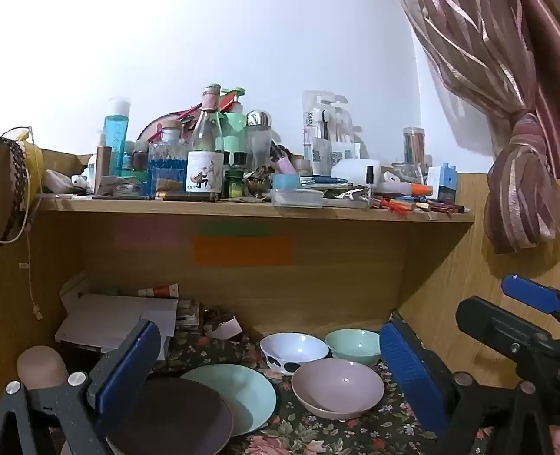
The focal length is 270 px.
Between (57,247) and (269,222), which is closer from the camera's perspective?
(57,247)

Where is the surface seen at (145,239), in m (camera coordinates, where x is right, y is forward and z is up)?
(-0.280, 0.503, -0.021)

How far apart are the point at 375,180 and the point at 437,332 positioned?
37.8 cm

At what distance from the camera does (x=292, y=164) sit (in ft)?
1.617

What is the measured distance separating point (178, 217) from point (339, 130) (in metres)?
0.379

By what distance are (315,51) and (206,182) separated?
17.95 inches

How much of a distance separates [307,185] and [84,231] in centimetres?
47.2

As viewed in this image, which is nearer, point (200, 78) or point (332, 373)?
point (332, 373)

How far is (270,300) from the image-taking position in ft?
1.918

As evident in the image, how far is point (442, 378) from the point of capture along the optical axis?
0.201 ft

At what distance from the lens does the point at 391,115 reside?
60.2 centimetres

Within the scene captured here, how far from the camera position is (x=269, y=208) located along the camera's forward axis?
32.9 centimetres

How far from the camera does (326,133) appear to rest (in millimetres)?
509

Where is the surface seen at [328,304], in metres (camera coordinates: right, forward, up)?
(0.118, 0.620, -0.185)

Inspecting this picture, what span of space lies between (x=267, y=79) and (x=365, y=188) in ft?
1.132

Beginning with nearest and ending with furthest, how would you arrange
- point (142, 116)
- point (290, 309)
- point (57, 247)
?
point (57, 247) < point (142, 116) < point (290, 309)

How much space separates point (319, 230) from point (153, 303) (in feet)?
1.243

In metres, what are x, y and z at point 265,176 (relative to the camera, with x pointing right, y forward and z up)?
(-0.021, 0.380, 0.074)

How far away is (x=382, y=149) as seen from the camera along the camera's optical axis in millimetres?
610

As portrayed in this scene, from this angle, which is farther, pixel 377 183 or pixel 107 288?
pixel 107 288

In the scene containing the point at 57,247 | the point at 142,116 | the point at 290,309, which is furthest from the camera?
the point at 290,309

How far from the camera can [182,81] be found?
19.08 inches

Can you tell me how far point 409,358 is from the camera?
76mm
